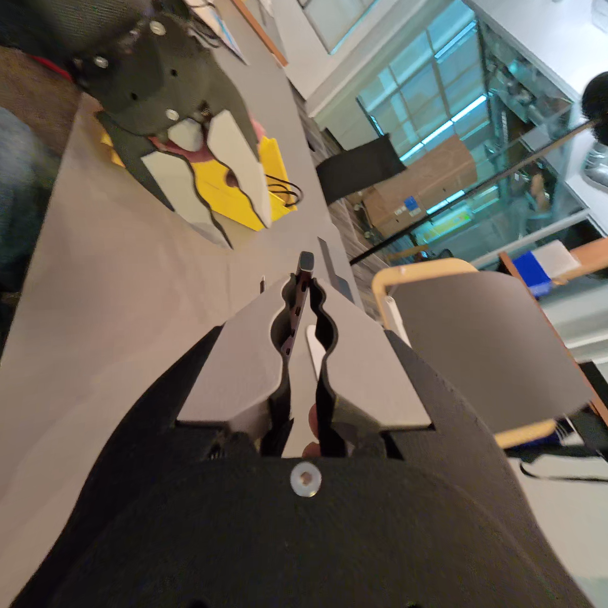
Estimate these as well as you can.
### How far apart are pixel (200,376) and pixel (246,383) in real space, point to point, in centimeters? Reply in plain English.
Pixel (200,376) and pixel (246,383) sit about 1.4 cm from each other.

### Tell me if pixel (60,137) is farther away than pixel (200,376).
Yes

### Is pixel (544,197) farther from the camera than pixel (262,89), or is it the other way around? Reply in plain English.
Comparing how far pixel (544,197) and pixel (262,89) are from the camera, the farther is pixel (544,197).

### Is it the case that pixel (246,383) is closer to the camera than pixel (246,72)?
Yes

